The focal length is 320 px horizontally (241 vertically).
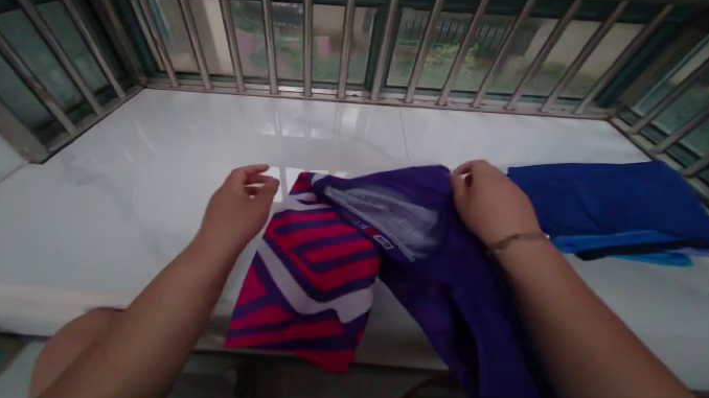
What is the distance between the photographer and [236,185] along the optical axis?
420mm

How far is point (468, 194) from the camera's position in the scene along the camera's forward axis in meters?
0.435

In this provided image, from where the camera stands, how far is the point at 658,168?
1.844 feet

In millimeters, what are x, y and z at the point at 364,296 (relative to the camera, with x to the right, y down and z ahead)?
(10, 140, 432)

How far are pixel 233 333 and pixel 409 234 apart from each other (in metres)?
0.250

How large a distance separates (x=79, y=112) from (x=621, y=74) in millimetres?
1504

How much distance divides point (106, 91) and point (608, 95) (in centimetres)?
146.0

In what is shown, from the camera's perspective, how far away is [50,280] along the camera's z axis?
68.2cm

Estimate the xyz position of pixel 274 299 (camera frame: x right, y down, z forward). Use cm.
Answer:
(-9.3, 14.6, 43.1)

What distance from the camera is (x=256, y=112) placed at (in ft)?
3.204

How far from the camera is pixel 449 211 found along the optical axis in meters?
0.462

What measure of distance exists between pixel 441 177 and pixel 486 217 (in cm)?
11.2

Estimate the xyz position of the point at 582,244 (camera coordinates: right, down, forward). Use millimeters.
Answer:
(377, 90, 607)

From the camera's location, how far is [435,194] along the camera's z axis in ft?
1.556

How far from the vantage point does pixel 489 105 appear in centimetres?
93.4

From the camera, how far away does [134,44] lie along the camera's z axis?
0.757 meters
